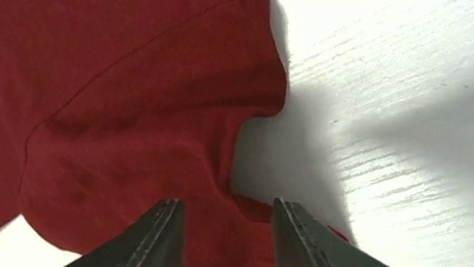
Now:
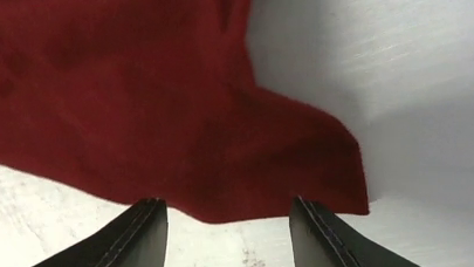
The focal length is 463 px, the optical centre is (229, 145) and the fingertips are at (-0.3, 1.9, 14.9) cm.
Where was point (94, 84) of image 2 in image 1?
[144, 194]
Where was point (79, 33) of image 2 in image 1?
[126, 165]
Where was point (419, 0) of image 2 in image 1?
[376, 129]
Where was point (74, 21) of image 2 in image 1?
[121, 158]
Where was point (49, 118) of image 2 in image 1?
[115, 219]
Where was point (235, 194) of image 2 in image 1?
out of view
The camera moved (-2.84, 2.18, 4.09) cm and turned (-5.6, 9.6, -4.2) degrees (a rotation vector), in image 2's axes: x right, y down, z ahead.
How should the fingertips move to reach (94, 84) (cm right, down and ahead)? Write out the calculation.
Match in image 1: (144, 194)
Lens distortion: small
With the camera's turn undone = (144, 194) rotated by (5.6, -9.6, 4.2) degrees = (59, 140)
Disparity in y = 140 − 84 = 56 px
Pixels from centre = 140 − 145 = -5 px
Depth = (focal length × move down − pixels from centre × move ahead) / disparity = (463 × 2.18 − (-5) × 4.09) / 56 = (1009.34 − (-20.45)) / 56 = 1029.79 / 56 = 18.4 cm
Right of the camera = (x − centre x) × depth / focal length = (94 − 229) × 18.4 / 463 = -5.4 cm
Down from the camera = (y − centre y) × depth / focal length = (84 − 145) × 18.4 / 463 = -2.4 cm
Offset = (right, down, depth) − fingertips = (-5.4, -2.4, 18.4) − (-0.3, 1.9, 14.9) = (-5.1, -4.3, 3.5) cm
Would closing now pinch that exact spot? no
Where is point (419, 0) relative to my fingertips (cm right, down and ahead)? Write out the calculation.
Match in image 1: (376, 129)
Lens distortion: small
With the camera's turn undone = (376, 129) rotated by (5.6, -9.6, 4.2) degrees = (297, 93)
Disparity in x = 297 − 419 = -122 px
Pixels from centre = 297 − 229 = 68 px
Depth = (focal length × move right − pixels from centre × move ahead) / disparity = (463 × (-2.84) − 68 × 4.09) / (-122) = (-1314.92 − 278.12) / (-122) = -1593.04 / (-122) = 13.1 cm
Right of the camera = (x − centre x) × depth / focal length = (419 − 229) × 13.1 / 463 = 5.4 cm
Down from the camera = (y − centre y) × depth / focal length = (0 − 145) × 13.1 / 463 = -4.1 cm
Offset = (right, down, depth) − fingertips = (5.4, -4.1, 13.1) − (-0.3, 1.9, 14.9) = (5.7, -6.0, -1.8) cm
Would closing now pinch that exact spot? no
